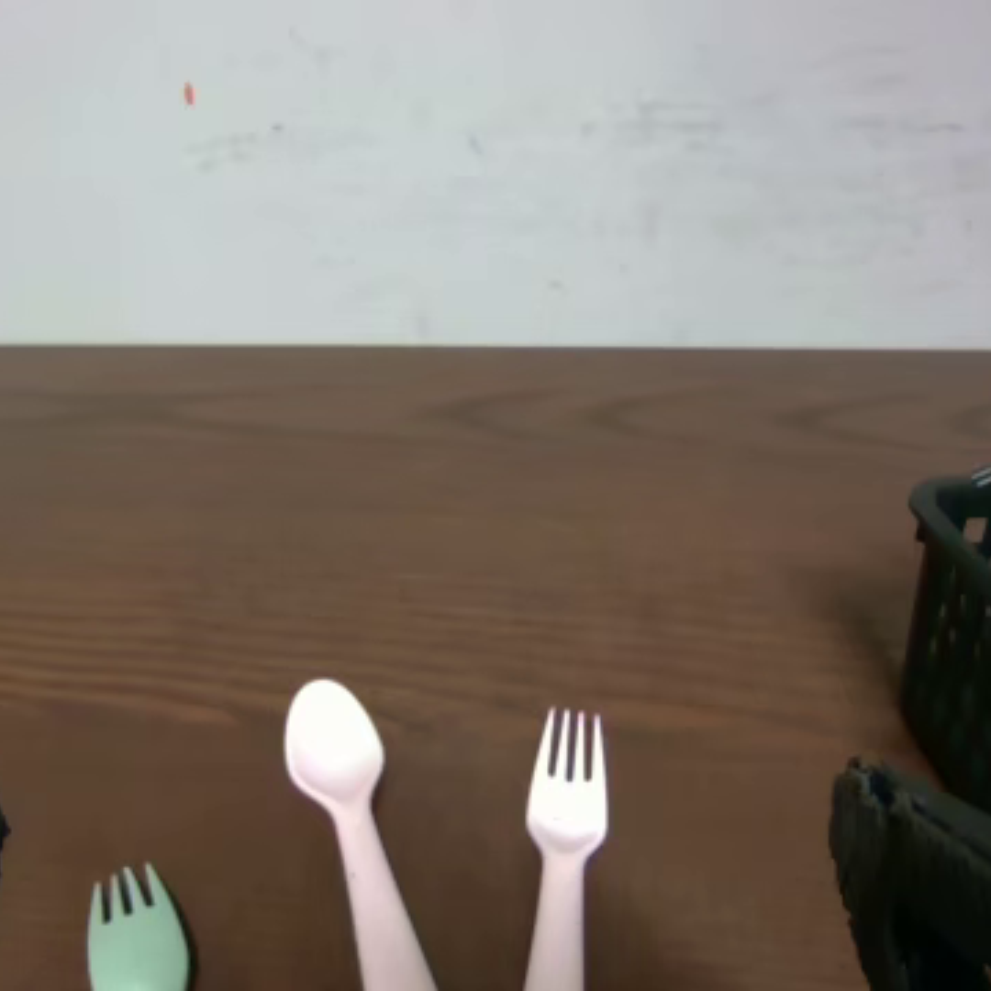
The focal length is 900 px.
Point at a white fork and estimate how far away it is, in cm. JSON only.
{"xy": [568, 796], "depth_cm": 29.3}
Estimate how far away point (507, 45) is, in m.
0.506
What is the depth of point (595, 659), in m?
0.355
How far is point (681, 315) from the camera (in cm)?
59.2
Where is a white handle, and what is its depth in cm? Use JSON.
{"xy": [373, 912], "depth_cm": 25.6}
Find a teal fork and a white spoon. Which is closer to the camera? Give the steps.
Teal fork: at (133, 926), depth ≈ 25.2 cm
White spoon: at (334, 755), depth ≈ 30.6 cm
Comparison: 25.2 < 30.6
Answer: teal fork
